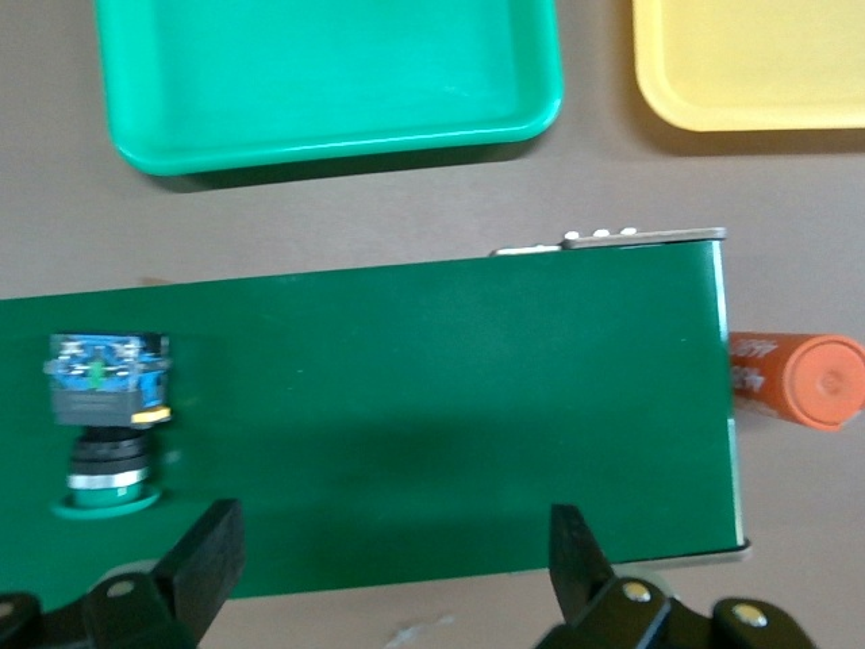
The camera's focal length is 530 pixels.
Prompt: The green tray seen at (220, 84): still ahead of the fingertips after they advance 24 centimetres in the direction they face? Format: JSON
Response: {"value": false}

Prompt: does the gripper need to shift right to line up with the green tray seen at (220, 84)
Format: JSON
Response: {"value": false}

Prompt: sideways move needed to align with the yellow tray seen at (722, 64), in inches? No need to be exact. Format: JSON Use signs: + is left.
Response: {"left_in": -7}

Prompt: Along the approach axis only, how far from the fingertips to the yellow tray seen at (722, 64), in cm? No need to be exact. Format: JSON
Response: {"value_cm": 17}

